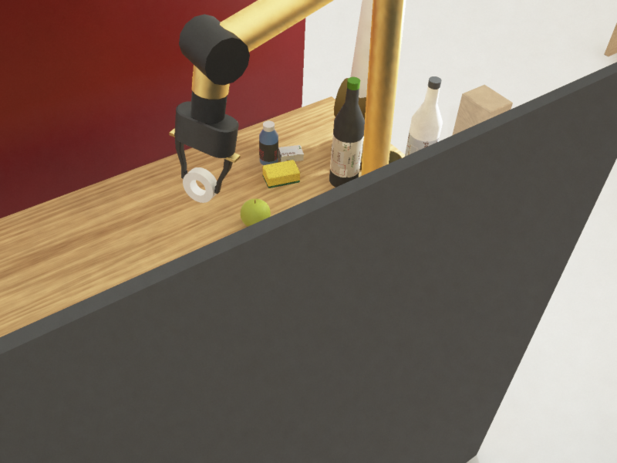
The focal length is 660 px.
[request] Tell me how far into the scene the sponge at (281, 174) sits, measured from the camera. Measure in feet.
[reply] Depth: 5.5 ft.
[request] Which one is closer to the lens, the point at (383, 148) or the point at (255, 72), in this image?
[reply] The point at (383, 148), I think.
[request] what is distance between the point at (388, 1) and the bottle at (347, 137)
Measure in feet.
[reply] I get 1.5 ft.
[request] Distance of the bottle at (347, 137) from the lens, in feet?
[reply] I'd estimate 5.2 ft.
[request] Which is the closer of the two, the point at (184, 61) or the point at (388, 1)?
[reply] The point at (388, 1), it seems.
